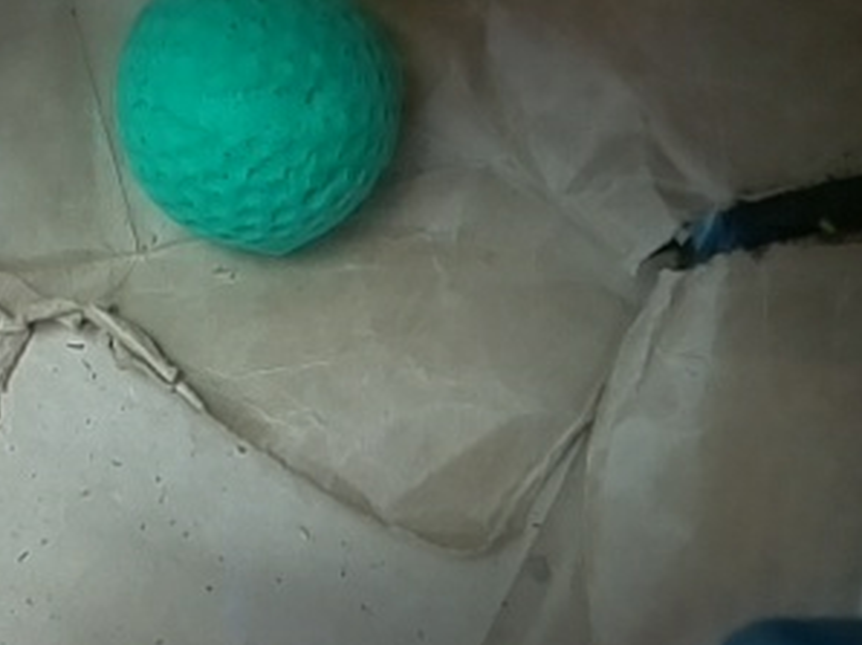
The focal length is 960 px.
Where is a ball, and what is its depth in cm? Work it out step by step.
Location: (258, 105)
Endpoints: (119, 55), (393, 155)
Size in the image = sqrt((393 - 119)^2 + (155 - 55)^2) = 292 px
Real size ≈ 3.9 cm
Distance = focal length * real size / size in the image = 960 * 3.9 / 292 = 12.8 cm
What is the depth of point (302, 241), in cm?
13.5
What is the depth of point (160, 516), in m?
0.147
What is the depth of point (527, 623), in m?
0.142
